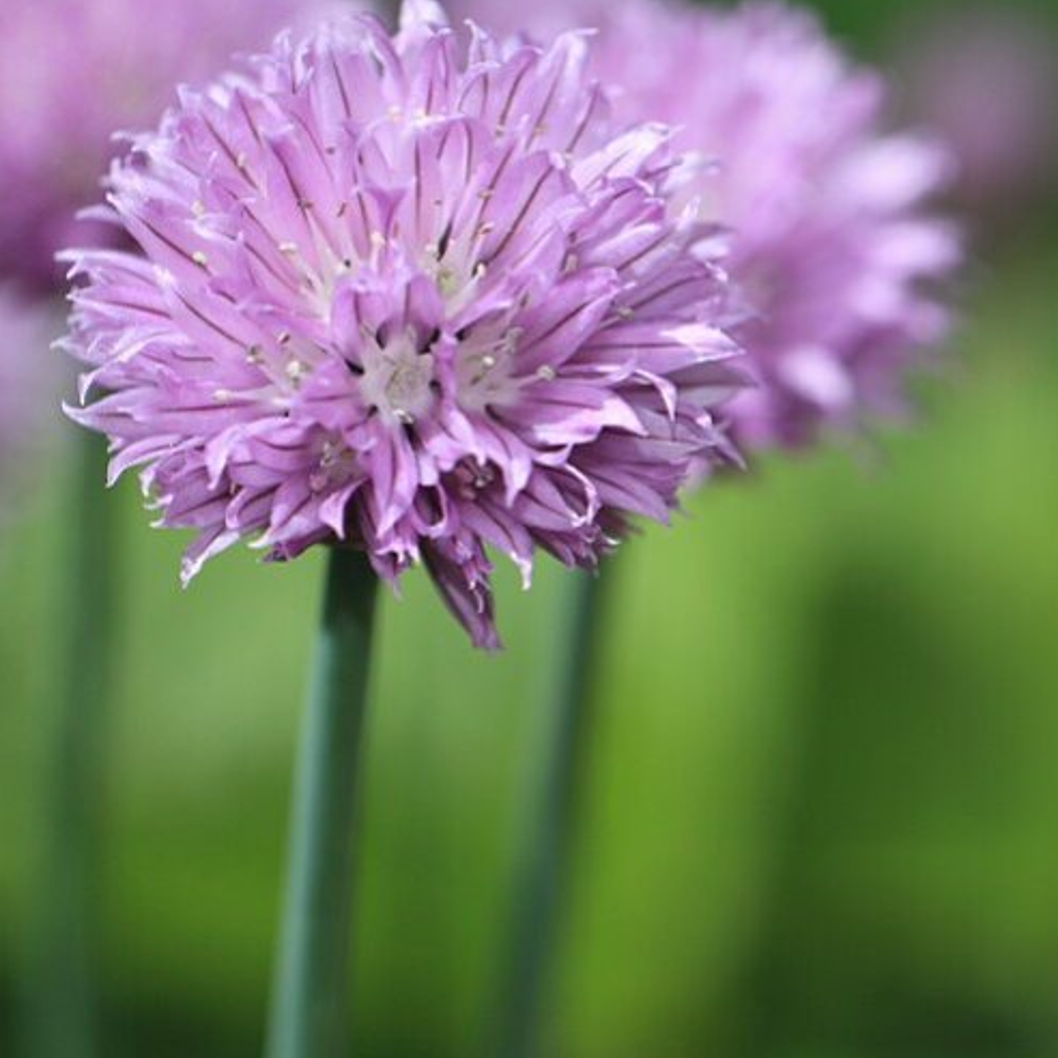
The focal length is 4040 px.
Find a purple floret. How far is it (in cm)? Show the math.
Position in the image: (407, 310)
Opposite edges: (76, 278), (734, 345)
Size in the image = sqrt((734 - 76)^2 + (345 - 278)^2) = 661 px
True size ≈ 3.4 cm
Depth = focal length * true size / size in the image = 4040 * 3.4 / 661 = 20.8 cm
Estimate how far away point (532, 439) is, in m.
0.209
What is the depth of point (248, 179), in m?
0.208
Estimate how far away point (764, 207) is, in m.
0.254
